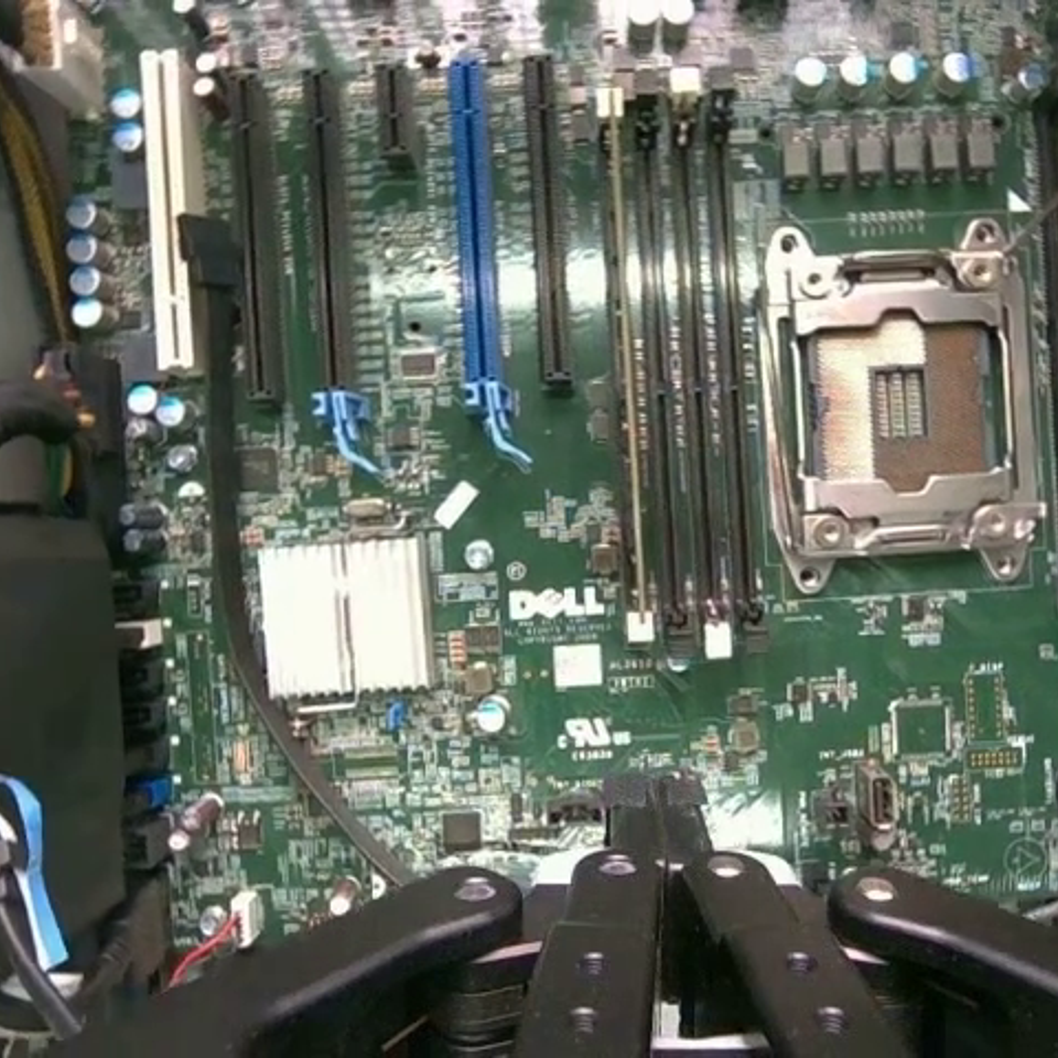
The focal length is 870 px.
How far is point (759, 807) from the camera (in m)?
0.247
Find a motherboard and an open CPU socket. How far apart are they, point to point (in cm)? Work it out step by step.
Motherboard: at (565, 664), depth ≈ 24.6 cm
Open CPU socket: at (898, 406), depth ≈ 24.4 cm
Gap across the image ≈ 11.9 cm
Depth gap = 24.6 - 24.4 = 0.2 cm
Straight-line distance = √(gap across the image² + depth gap²) = √(11.9² + 0.2²) = 11.9 cm
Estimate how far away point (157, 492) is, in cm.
24.6
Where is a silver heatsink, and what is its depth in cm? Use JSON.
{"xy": [344, 618], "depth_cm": 23.6}
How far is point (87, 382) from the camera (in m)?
0.227
